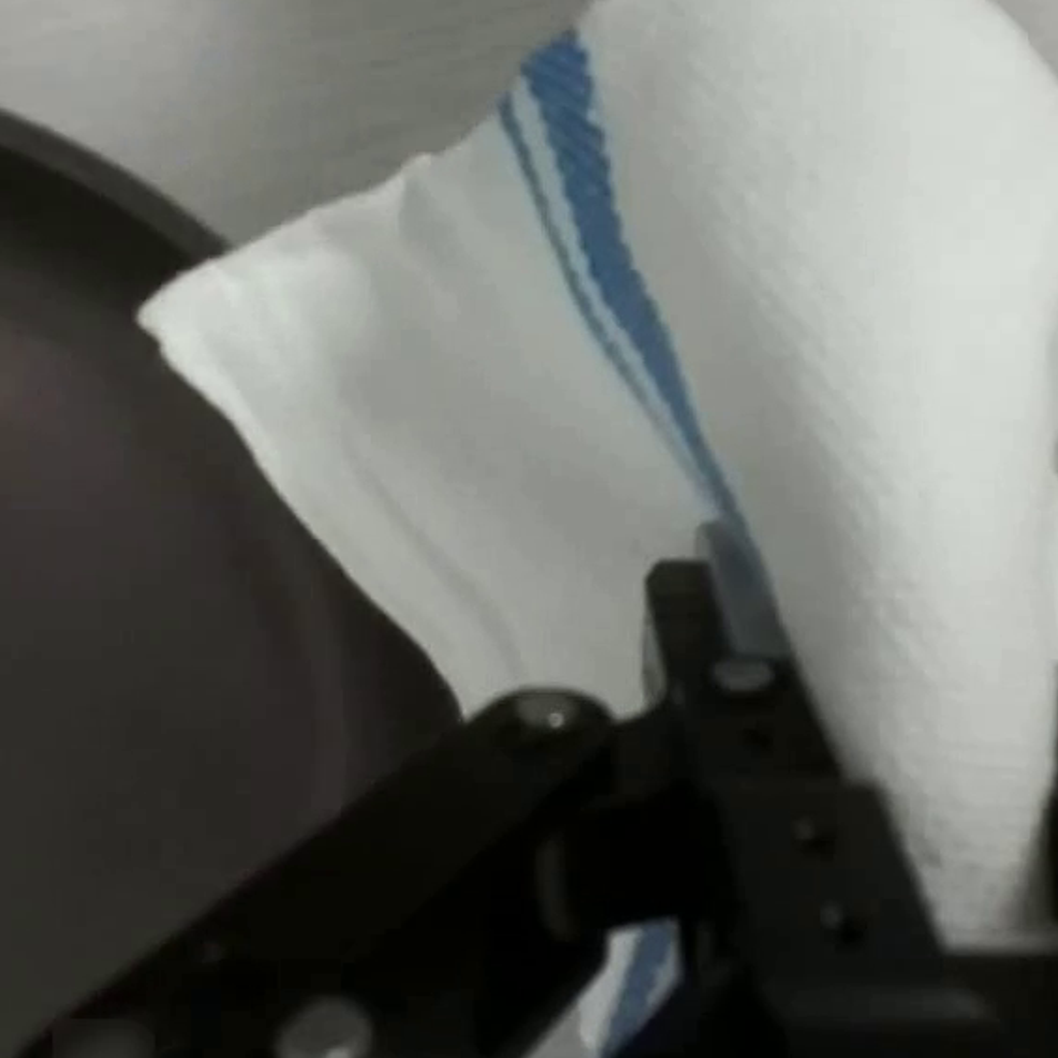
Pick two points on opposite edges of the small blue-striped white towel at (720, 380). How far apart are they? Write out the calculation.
True size: about 9.4 cm
Endpoints: (519, 79), (1036, 855)
Size in the image = sqrt((1036 - 519)^2 + (855 - 79)^2) = 932 px
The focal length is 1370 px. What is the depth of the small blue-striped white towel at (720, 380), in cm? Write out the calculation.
Depth = focal length * true size / size in the image = 1370 * 9.4 / 932 = 13.8 cm
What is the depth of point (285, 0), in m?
0.342
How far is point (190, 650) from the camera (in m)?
0.351
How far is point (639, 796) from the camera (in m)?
0.119
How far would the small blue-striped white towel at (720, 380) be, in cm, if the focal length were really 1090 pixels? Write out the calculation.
Depth = focal length * true size / size in the image = 1090 * 9.4 / 932 = 11.0 cm
